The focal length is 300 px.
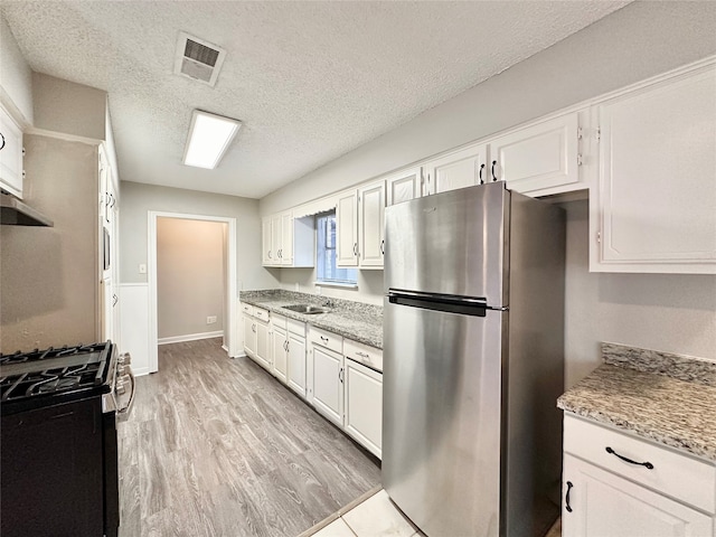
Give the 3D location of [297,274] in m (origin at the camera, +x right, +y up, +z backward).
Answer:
(-0.91, -0.09, -4.51)

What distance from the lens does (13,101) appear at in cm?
138

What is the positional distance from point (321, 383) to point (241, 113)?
2.24 meters

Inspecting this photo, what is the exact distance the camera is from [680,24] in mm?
1186

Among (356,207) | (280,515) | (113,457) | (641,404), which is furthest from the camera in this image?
(356,207)

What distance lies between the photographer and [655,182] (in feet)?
3.90

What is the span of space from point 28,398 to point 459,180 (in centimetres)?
223

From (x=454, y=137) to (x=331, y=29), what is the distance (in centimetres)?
97

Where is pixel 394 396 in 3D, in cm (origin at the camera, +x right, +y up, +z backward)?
(21, -73, -172)

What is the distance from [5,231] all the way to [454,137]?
2.57 m

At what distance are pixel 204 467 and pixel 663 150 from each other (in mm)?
3074

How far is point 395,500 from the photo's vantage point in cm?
174

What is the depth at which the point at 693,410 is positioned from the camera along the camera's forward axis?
1.04 m

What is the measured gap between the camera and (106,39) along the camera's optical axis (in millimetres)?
1476

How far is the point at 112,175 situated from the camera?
8.51ft

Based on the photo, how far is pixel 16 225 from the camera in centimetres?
158

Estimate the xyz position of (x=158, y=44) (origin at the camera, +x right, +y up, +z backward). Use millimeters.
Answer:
(-986, 1107, -1498)

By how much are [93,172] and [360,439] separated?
2441 millimetres

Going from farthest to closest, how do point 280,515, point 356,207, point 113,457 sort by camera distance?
point 356,207, point 280,515, point 113,457

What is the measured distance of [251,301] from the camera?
14.1ft

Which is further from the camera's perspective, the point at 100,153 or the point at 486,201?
the point at 100,153

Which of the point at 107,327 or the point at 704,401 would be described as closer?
the point at 704,401
